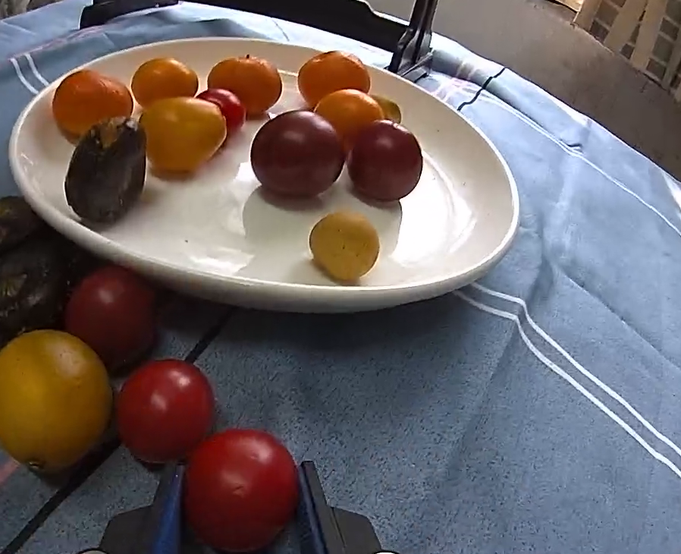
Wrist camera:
Input: Depth reading at the spot at (45, 404)?
Output: 0.094 m
Input: closer one? the spot at (134, 527) / the spot at (71, 81)
Output: The spot at (134, 527)
Input: Going by depth from the camera, is the spot at (585, 511) the nearer one relative to the spot at (332, 200)? (yes/no)
Output: Yes
Input: Range to the spot at (440, 48)?
Output: 0.504 m
Input: How far away from the viewer does the spot at (443, 31) sit?
Output: 0.973 m
